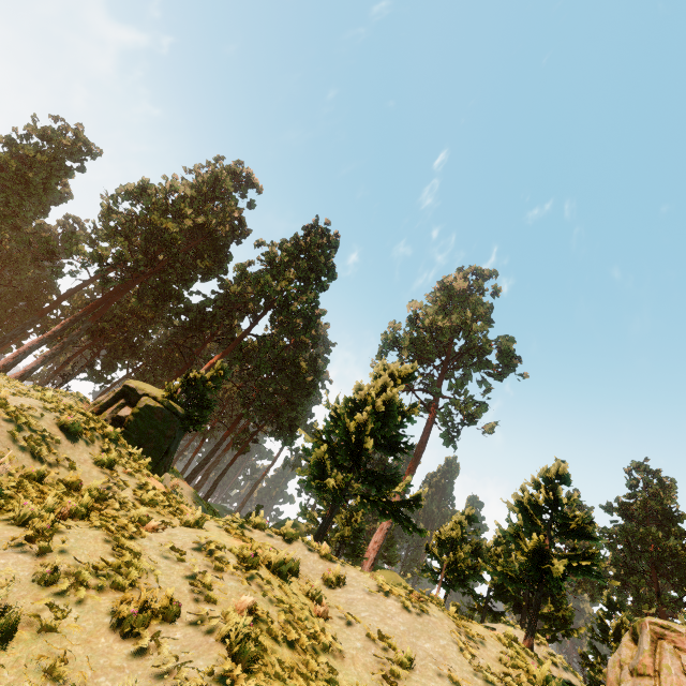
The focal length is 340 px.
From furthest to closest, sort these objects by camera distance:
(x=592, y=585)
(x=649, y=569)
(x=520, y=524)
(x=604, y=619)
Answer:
(x=592, y=585), (x=649, y=569), (x=604, y=619), (x=520, y=524)

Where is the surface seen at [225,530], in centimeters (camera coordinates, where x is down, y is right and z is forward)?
(492, -309, 902)

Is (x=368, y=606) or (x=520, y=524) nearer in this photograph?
(x=368, y=606)

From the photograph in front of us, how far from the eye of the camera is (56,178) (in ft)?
149

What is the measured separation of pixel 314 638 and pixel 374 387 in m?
11.0

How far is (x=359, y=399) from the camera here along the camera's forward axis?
15.9m

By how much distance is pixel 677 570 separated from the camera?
3098cm

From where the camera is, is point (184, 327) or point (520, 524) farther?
point (184, 327)

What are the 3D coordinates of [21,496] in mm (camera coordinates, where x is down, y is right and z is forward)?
(3080, -6427, 6867)

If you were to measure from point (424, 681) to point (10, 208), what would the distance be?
58.9m

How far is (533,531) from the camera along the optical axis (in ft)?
40.6

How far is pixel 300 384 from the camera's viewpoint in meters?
46.0

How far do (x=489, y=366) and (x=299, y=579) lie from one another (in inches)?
1880

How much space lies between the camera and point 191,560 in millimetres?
6773

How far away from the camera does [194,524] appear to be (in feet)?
28.8

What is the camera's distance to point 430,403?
5809 centimetres

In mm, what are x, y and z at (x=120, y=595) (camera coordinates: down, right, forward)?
(3783, -3333, 5141)

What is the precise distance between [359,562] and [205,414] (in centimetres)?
3390

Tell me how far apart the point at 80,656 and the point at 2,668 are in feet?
2.43

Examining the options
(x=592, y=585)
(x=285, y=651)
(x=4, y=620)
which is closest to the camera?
(x=4, y=620)

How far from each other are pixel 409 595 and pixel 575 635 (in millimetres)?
20157

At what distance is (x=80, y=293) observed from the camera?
6272 cm
